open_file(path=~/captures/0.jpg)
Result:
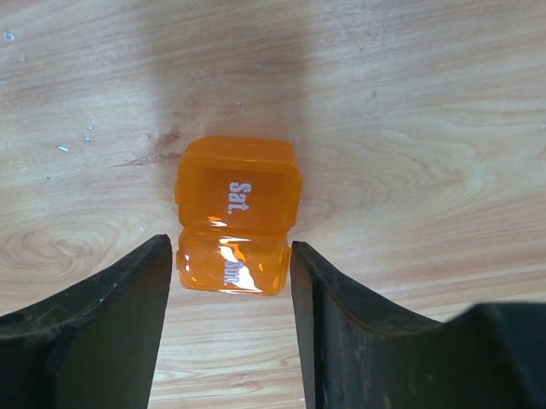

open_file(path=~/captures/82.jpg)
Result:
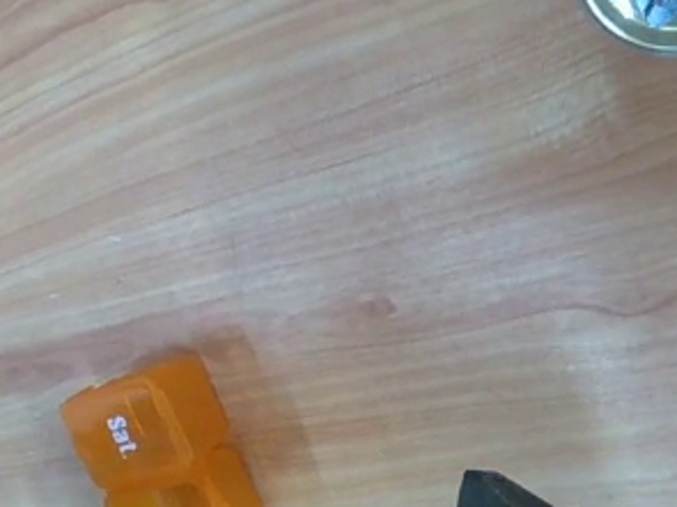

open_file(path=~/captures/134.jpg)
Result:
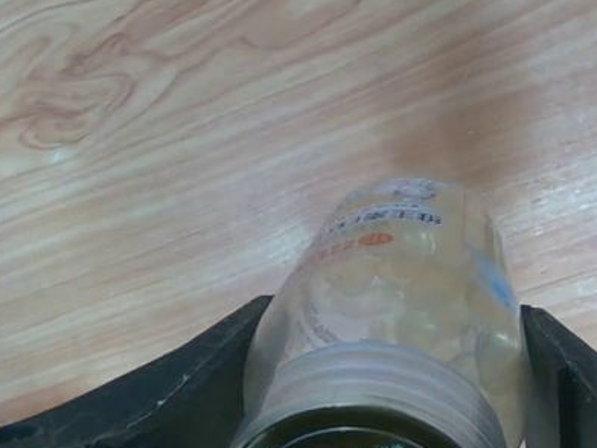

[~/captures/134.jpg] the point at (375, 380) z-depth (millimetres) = 93
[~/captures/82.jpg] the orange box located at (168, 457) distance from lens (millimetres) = 260
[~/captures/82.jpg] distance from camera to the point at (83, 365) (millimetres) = 297
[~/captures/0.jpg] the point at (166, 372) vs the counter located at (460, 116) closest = counter located at (460, 116)
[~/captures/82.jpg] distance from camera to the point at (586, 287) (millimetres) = 221
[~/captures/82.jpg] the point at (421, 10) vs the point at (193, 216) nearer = point at (421, 10)
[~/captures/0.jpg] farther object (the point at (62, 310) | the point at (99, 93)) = point at (99, 93)
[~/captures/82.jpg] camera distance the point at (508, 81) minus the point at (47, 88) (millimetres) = -58
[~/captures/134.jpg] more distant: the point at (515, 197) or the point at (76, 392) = point at (76, 392)
